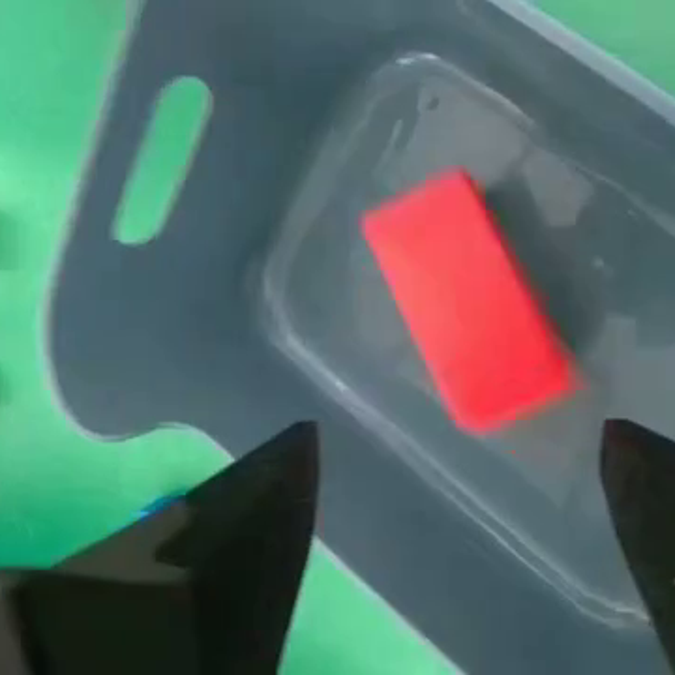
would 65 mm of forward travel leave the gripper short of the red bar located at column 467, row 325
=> No.
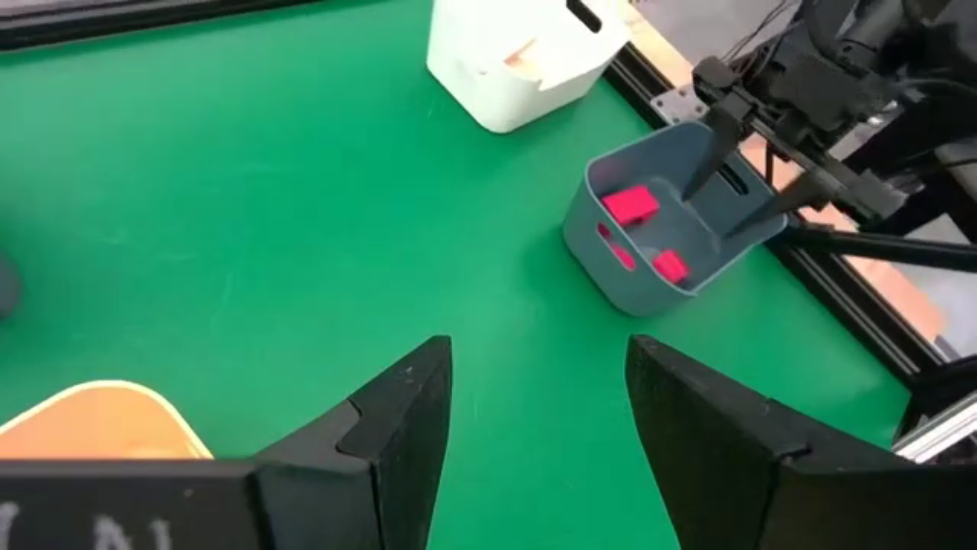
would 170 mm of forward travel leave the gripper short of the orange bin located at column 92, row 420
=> No.
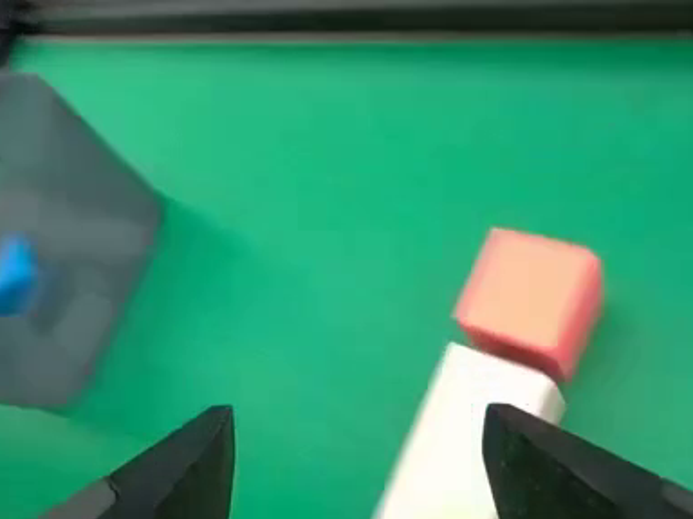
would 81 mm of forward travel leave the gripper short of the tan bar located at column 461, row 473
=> No.
